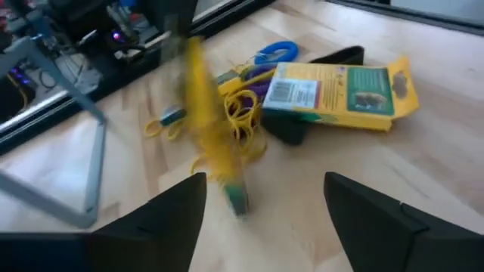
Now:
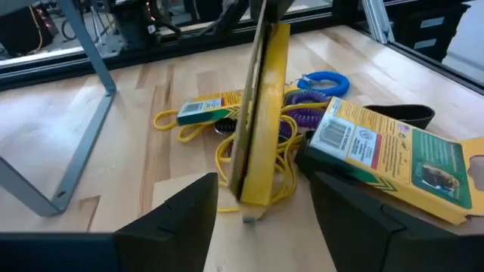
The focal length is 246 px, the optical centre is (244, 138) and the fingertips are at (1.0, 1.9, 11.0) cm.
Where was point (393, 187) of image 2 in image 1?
[334, 117]
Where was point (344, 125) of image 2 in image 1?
[289, 83]
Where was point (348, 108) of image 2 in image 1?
[292, 68]
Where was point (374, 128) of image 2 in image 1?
[315, 77]
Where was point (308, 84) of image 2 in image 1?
[263, 58]
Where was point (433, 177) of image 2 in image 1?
[365, 100]
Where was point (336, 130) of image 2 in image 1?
[282, 89]
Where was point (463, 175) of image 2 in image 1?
[388, 91]
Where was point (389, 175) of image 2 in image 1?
[329, 109]
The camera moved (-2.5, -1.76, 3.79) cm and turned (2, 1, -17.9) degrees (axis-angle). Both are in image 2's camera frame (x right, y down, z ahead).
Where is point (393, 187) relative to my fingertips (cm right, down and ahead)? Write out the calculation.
In image 1: (334, 117)
Lens distortion: small
With the camera's turn undone = (334, 117) rotated by (-2, -1, 17.9) degrees = (330, 153)
Disparity in x = 330 − 393 = -63 px
Pixels from centre = 330 − 244 = 86 px
Depth = (focal length × move right − pixels from centre × move ahead) ÷ disparity = (246 × (-2.5) − 86 × 3.79) ÷ (-63) = (-615 − 325.94) ÷ (-63) = -940.94 ÷ (-63) = 14.9 cm
Right of the camera ≈ 9.2 cm
Down from the camera ≈ 3.0 cm
From the fingertips = (right, down, depth) − fingertips = (9.2, 3.0, 14.9) − (1.0, 1.9, 11.0) = (8.2, 1.1, 3.9) cm
If I closed now, would that point be between the fingertips? no
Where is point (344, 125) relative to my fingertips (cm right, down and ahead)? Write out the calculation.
In image 1: (289, 83)
Lens distortion: small
With the camera's turn undone = (289, 83) rotated by (-2, -1, 17.9) degrees = (298, 108)
Disparity in x = 298 − 344 = -46 px
Pixels from centre = 298 − 244 = 54 px
Depth = (focal length × move right − pixels from centre × move ahead) ÷ disparity = (246 × (-2.5) − 54 × 3.79) ÷ (-46) = (-615 − 204.66) ÷ (-46) = -819.66 ÷ (-46) = 17.8 cm
Right of the camera = (x − centre x) × depth ÷ focal length = (344 − 244) × 17.8 ÷ 246 = 7.2 cm
Down from the camera = (y − centre y) × depth ÷ focal length = (125 − 138) × 17.8 ÷ 246 = -0.9 cm
From the fingertips = (right, down, depth) − fingertips = (7.2, -0.9, 17.8) − (1.0, 1.9, 11.0) = (6.2, -2.8, 6.8) cm
If I closed now, would that point be between the fingertips? no
